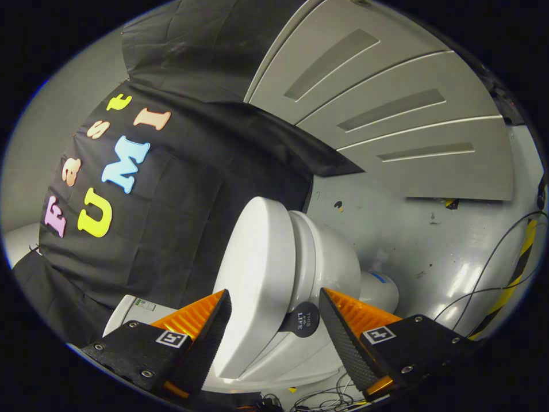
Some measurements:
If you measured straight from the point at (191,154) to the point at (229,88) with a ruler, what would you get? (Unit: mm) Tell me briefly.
approx 484 millimeters

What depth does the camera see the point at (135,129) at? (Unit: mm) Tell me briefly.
Roughly 904 millimeters from the viewpoint.

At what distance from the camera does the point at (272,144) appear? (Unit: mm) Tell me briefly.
1050 millimeters.

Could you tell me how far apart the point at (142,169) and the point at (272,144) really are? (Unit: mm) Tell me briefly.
Roughly 812 millimeters in a straight line.

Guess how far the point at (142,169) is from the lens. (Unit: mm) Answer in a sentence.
Its depth is about 923 millimeters.

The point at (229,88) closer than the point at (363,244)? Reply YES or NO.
NO

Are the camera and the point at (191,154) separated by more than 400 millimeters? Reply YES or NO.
YES

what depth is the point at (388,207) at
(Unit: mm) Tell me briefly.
487 millimeters from the camera.

